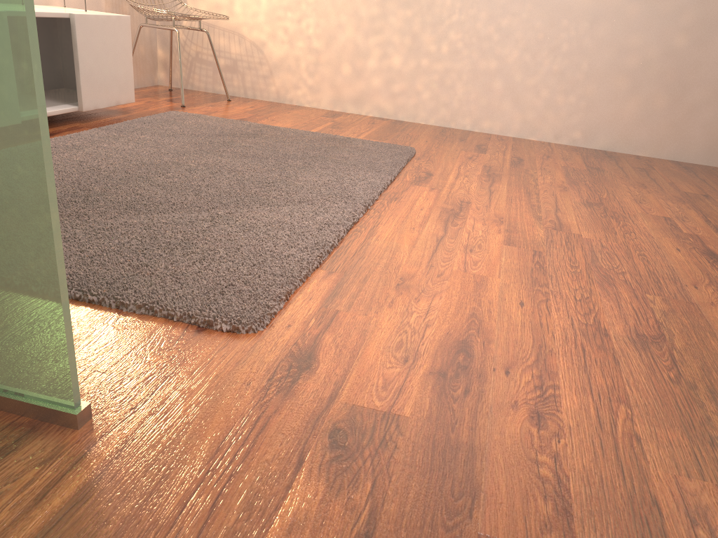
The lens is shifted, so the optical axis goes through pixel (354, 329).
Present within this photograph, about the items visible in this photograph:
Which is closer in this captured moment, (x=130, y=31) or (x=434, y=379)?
(x=434, y=379)

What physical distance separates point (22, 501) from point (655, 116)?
3734mm

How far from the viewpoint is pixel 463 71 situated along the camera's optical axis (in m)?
3.63

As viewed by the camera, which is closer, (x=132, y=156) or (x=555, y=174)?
(x=132, y=156)

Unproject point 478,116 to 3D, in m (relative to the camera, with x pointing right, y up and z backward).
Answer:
(0.75, 1.28, -3.72)

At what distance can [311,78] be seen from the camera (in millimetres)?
3854

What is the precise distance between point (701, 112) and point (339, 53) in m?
2.10

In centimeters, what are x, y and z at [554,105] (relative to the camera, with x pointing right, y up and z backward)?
(116, 130, -360)

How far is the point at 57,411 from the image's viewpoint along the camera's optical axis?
0.88m

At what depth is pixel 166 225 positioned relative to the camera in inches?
64.3

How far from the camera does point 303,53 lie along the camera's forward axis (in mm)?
3804

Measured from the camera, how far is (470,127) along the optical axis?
12.3 feet

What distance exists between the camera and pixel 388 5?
11.8 feet

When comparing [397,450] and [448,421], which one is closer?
[397,450]

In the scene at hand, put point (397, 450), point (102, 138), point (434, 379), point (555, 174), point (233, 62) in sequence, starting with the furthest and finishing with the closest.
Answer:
point (233, 62)
point (555, 174)
point (102, 138)
point (434, 379)
point (397, 450)

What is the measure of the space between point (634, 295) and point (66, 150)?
1959 millimetres

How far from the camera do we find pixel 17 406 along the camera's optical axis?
0.90 metres

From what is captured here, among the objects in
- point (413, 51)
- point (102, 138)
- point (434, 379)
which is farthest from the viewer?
point (413, 51)

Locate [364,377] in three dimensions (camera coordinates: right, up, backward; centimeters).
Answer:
(2, -9, -110)

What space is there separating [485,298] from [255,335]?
585mm

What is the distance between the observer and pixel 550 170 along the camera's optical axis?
9.61 feet

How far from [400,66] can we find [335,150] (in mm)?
1303

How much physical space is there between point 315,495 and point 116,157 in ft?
5.97
